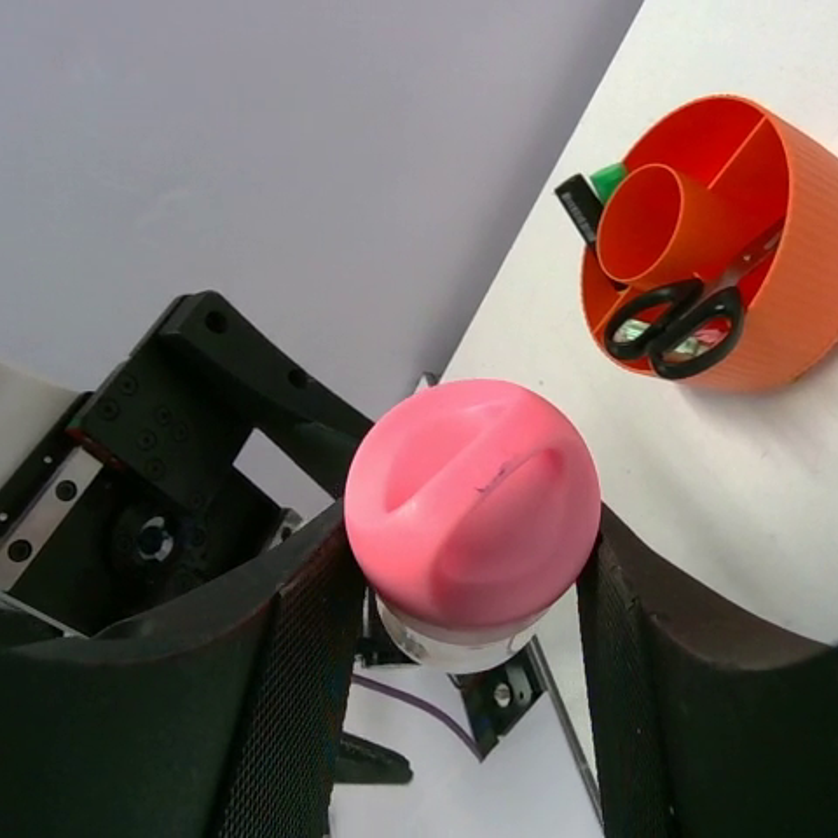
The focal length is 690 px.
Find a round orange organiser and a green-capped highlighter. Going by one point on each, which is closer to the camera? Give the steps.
Round orange organiser: at (809, 245), depth ≈ 31.2 cm
Green-capped highlighter: at (610, 180), depth ≈ 39.2 cm
Comparison: 31.2 < 39.2
Closer: round orange organiser
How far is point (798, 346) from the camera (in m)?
0.346
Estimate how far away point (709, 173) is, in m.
0.403
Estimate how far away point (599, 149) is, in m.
0.594
